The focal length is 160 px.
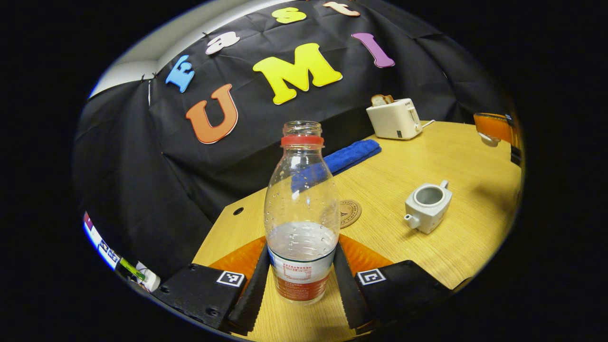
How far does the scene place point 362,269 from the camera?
0.246 feet

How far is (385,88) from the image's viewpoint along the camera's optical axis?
536mm

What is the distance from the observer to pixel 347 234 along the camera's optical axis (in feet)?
0.768

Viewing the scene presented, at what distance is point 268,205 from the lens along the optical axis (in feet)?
0.343

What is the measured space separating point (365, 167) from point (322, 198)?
0.391m

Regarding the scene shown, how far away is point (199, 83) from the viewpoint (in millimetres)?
528

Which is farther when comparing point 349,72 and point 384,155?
point 349,72

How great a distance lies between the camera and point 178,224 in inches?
21.22

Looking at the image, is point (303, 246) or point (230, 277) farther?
point (303, 246)

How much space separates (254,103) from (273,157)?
0.959 feet

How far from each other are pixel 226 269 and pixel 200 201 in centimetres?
80.7

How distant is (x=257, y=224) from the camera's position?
0.399 m

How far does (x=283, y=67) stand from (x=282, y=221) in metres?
0.713

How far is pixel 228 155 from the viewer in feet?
2.089

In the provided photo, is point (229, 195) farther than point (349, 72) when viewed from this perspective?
Yes

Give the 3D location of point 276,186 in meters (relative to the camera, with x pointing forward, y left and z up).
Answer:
(0.101, 0.017, -0.010)

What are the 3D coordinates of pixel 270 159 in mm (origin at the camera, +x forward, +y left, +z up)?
(661, 135, 73)

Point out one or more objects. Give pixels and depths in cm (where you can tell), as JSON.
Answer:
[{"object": "teapot", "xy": [427, 206], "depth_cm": 13.0}, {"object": "table", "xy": [456, 156]}, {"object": "bottle", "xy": [301, 209], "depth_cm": 9.4}, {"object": "coaster", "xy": [349, 213], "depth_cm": 27.6}]
